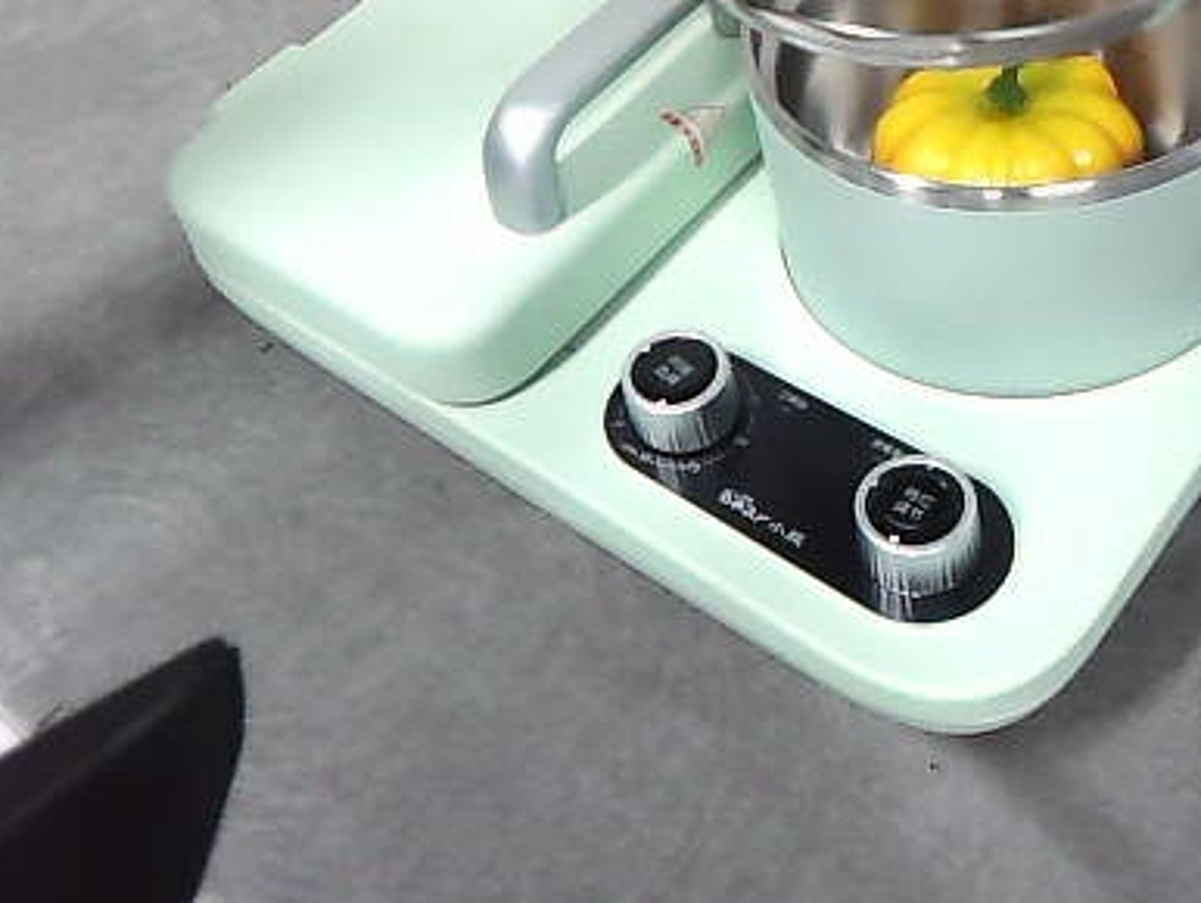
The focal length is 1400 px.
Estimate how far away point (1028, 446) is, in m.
0.40
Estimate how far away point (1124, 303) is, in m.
0.39
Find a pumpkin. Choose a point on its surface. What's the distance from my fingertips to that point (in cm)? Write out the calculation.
Where the fingertips would meet: pixel (736, 681), depth ≈ 12.3 cm
Pumpkin: pixel (1009, 119), depth ≈ 41.4 cm
Forward = object depth − fingertip depth = 41.4 − 12.3 = 29.1 cm
Right of the fingertips ≈ 8.3 cm
Down from the fingertips ≈ -9.6 cm
Straight-line distance = √(forward² + right² + down²) = √(29.1² + 8.3² + (-9.6)²) = 31.7 cm
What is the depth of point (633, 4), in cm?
44.9
